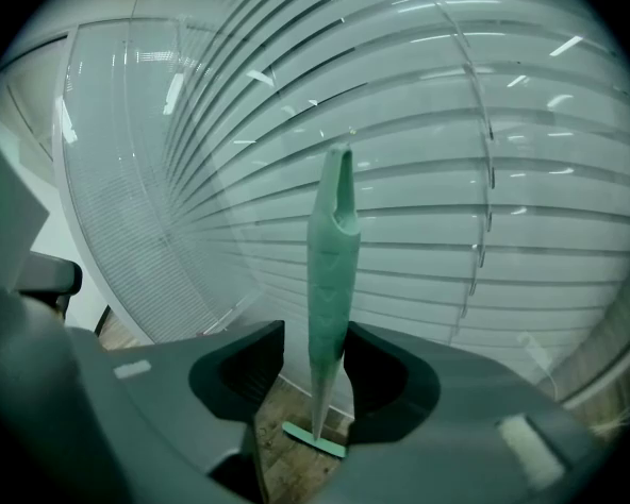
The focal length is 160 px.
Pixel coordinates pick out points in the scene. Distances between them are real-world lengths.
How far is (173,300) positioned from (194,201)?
762mm

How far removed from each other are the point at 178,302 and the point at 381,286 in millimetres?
1057

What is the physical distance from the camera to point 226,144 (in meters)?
0.175

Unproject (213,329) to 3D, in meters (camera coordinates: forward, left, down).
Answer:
(0.898, 0.663, 0.512)

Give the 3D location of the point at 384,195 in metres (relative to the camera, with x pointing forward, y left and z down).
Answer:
(0.117, -0.056, -0.045)

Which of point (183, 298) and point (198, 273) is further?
point (183, 298)

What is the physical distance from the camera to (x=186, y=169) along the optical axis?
268mm

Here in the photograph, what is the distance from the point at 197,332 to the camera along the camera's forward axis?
0.819m

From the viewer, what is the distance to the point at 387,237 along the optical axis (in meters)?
0.134

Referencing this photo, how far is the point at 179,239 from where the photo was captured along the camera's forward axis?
548 mm

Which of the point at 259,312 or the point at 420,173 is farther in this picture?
the point at 259,312

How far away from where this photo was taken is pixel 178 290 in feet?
2.412

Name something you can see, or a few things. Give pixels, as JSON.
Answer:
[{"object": "handle", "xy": [331, 276]}]

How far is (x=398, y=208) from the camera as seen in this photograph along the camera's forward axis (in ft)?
0.384

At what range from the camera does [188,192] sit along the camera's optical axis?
1.017 ft

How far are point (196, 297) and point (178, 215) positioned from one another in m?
0.609

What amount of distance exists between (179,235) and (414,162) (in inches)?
29.12

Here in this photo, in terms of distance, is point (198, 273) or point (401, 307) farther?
point (198, 273)
